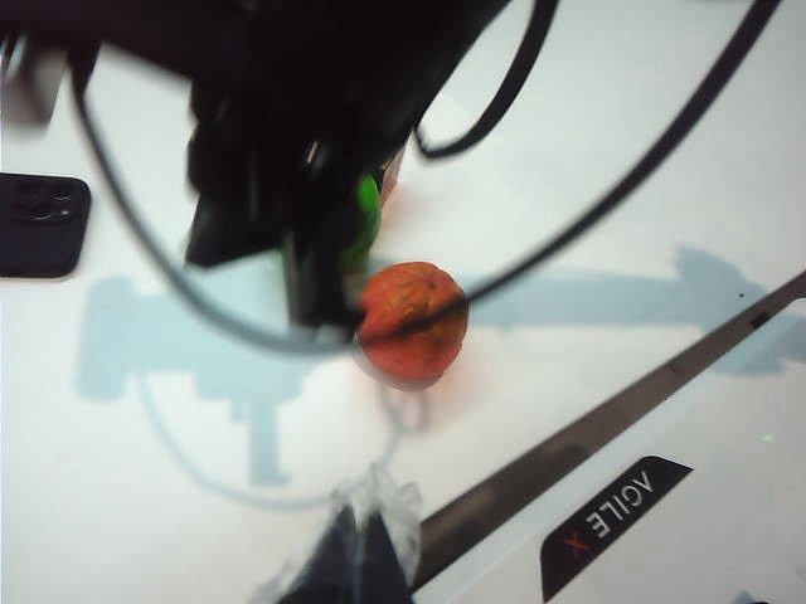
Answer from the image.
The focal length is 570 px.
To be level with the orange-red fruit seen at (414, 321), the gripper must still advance 0.221 meters.
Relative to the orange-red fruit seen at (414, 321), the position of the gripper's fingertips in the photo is lower.
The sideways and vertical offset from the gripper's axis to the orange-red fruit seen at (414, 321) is 0.008 meters right and 0.091 meters down.
